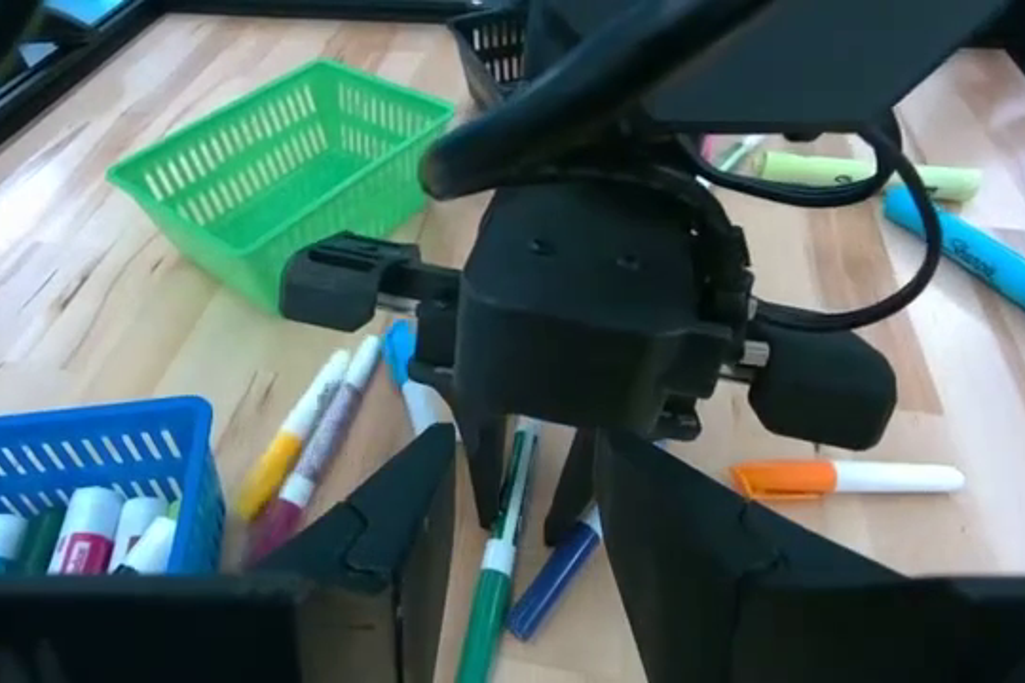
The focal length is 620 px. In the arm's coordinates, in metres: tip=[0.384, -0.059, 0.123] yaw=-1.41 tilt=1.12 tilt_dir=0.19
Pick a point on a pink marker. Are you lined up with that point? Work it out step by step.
Pink marker: pixel (289, 499)
Spot straight below the gripper: (531, 678)
Error right in the picture ≈ -0.093 m
Error up in the picture ≈ 0.065 m
Picture right, in the arm's axes = (cos(yaw), sin(yaw)) = (cos(-1.41), sin(-1.41)) = (0.160, -0.987)
Picture up, in the arm's axes = (-sin(yaw), cos(yaw)) = (0.987, 0.160)
Move = error right * picture right + error up * picture up = -0.093 * (0.160, -0.987) + 0.065 * (0.987, 0.160) = (0.049, 0.102) m
Goal = tip + move = (0.384, -0.059) + (0.049, 0.102) = (0.433, 0.043) m
Length of the move = sqrt(0.049^2 + 0.102^2) = 0.113 m
Lined up (within 0.02 m)? 0.113 >= 0.02, so no
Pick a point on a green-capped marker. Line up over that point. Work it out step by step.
Green-capped marker: pixel (492, 598)
Spot straight below the gripper: (531, 678)
Error right in the picture ≈ -0.012 m
Error up in the picture ≈ 0.024 m
Picture right, in the arm's axes = (cos(yaw), sin(yaw)) = (cos(-1.41), sin(-1.41)) = (0.160, -0.987)
Picture up, in the arm's axes = (-sin(yaw), cos(yaw)) = (0.987, 0.160)
Move = error right * picture right + error up * picture up = -0.012 * (0.160, -0.987) + 0.024 * (0.987, 0.160) = (0.022, 0.016) m
Goal = tip + move = (0.384, -0.059) + (0.022, 0.016) = (0.406, -0.043) m
Length of the move = sqrt(0.022^2 + 0.016^2) = 0.027 m
Lined up already (within 0.02 m)? 0.027 >= 0.02, so no
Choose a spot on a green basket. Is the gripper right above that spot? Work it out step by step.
Green basket: pixel (285, 171)
Spot straight below the gripper: (531, 678)
Error right in the picture ≈ -0.134 m
Error up in the picture ≈ 0.283 m
Picture right, in the arm's axes = (cos(yaw), sin(yaw)) = (cos(-1.41), sin(-1.41)) = (0.160, -0.987)
Picture up, in the arm's axes = (-sin(yaw), cos(yaw)) = (0.987, 0.160)
Move = error right * picture right + error up * picture up = -0.134 * (0.160, -0.987) + 0.283 * (0.987, 0.160) = (0.258, 0.178) m
Goal = tip + move = (0.384, -0.059) + (0.258, 0.178) = (0.642, 0.119) m
Length of the move = sqrt(0.258^2 + 0.178^2) = 0.313 m
Lined up (within 0.02 m)? 0.313 >= 0.02, so no
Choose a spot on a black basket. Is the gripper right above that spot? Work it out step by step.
Black basket: pixel (488, 31)
Spot straight below the gripper: (531, 678)
Error right in the picture ≈ -0.004 m
Error up in the picture ≈ 0.408 m
Picture right, in the arm's axes = (cos(yaw), sin(yaw)) = (cos(-1.41), sin(-1.41)) = (0.160, -0.987)
Picture up, in the arm's axes = (-sin(yaw), cos(yaw)) = (0.987, 0.160)
Move = error right * picture right + error up * picture up = -0.004 * (0.160, -0.987) + 0.408 * (0.987, 0.160) = (0.402, 0.069) m
Goal = tip + move = (0.384, -0.059) + (0.402, 0.069) = (0.786, 0.010) m
Length of the move = sqrt(0.402^2 + 0.069^2) = 0.408 m
Lined up (within 0.02 m)? 0.408 >= 0.02, so no
